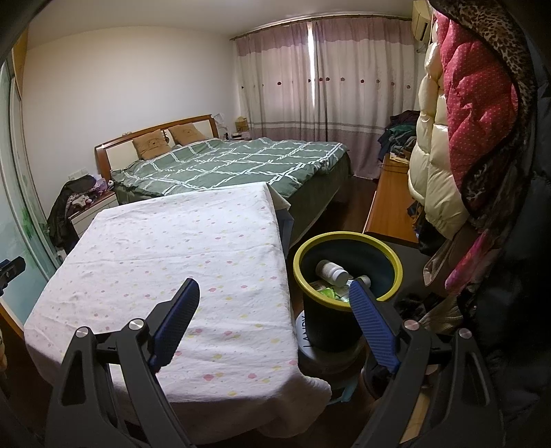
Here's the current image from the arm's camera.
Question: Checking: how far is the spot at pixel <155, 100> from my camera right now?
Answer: 220.2 centimeters

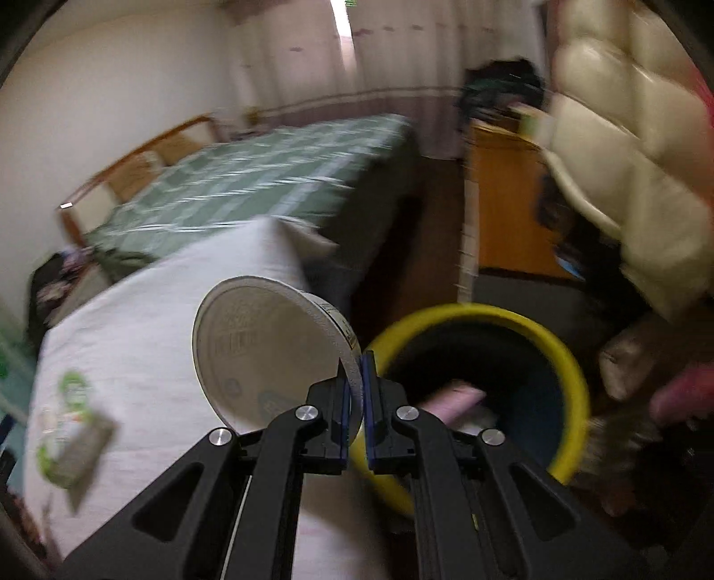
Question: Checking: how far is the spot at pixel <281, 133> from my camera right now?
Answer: 196.9 centimeters

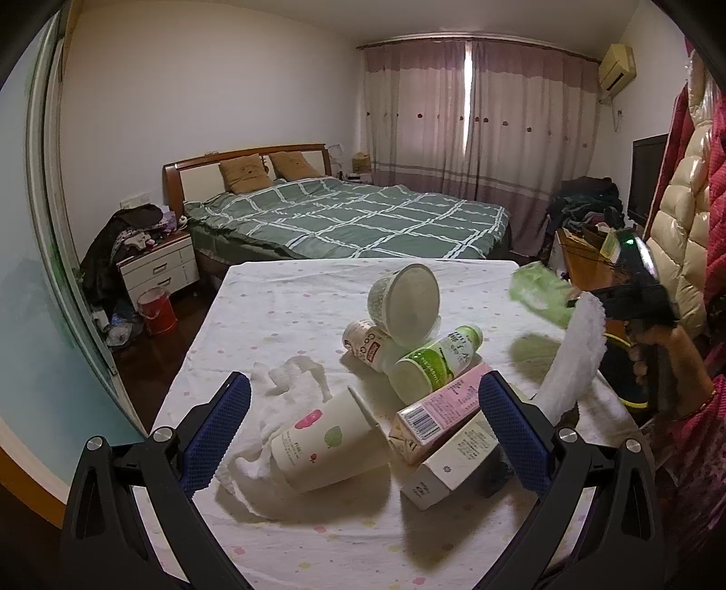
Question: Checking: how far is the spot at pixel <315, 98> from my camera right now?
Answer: 265.7 centimeters

